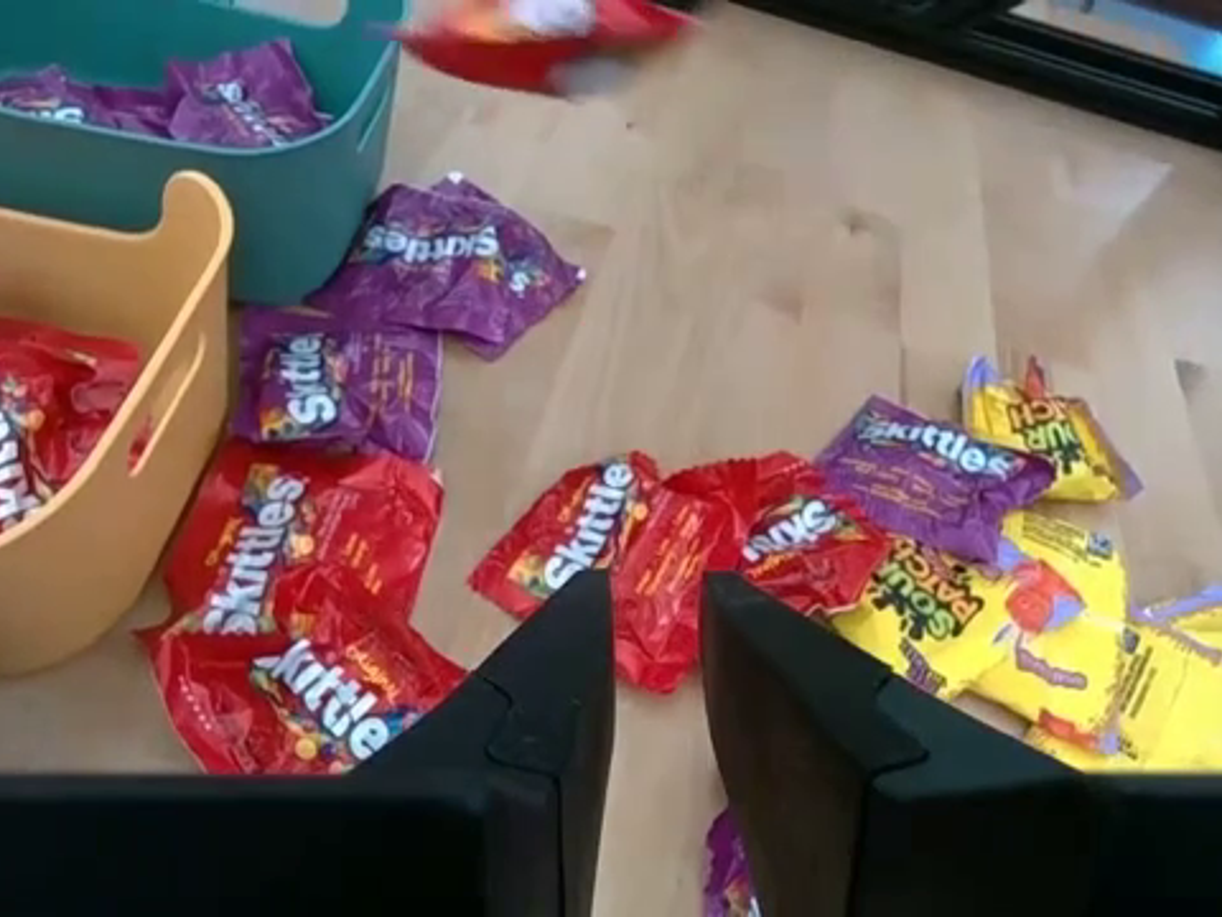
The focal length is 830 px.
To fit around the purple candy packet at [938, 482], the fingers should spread 67 mm.
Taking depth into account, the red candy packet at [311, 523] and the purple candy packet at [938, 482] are 217 mm apart.
